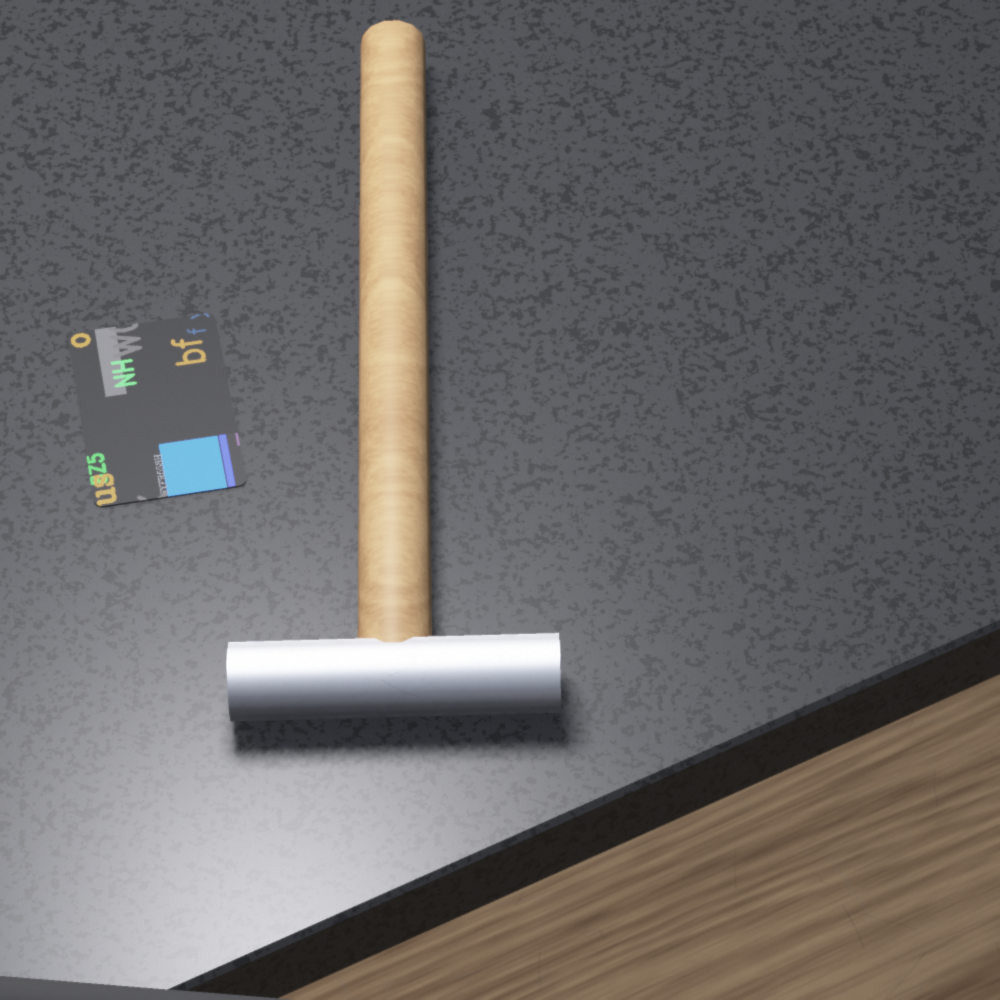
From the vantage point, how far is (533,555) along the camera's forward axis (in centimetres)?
144.3

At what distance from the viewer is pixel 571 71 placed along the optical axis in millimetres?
1606

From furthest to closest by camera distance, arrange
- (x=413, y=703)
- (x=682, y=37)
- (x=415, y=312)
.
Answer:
(x=682, y=37) → (x=415, y=312) → (x=413, y=703)

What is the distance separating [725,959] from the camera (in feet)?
8.013

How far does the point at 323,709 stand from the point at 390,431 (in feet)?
0.382

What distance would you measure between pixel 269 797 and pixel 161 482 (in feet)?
0.479

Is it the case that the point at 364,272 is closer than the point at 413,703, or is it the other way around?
the point at 413,703

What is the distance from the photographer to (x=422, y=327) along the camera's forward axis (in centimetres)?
148.9

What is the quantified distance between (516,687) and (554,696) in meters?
0.013

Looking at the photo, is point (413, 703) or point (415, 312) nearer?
point (413, 703)

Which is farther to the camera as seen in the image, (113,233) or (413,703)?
(113,233)

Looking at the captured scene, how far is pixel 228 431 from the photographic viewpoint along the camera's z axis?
148.3 centimetres

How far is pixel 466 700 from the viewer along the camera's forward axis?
54.33 inches

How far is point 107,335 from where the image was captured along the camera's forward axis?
1.516m

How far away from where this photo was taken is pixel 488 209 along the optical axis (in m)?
1.556

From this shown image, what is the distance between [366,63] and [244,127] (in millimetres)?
53

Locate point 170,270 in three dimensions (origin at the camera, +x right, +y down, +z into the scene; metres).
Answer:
(-0.122, -0.085, 1.539)

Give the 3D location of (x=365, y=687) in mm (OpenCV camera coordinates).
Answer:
(-44, 62, 1378)

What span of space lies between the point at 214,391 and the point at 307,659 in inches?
6.04

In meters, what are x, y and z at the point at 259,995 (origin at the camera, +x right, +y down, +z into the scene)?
(-0.078, 0.160, 1.349)

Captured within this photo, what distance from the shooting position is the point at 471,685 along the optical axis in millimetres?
1378

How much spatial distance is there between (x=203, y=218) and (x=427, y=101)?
10.4 centimetres

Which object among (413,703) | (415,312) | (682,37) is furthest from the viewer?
(682,37)
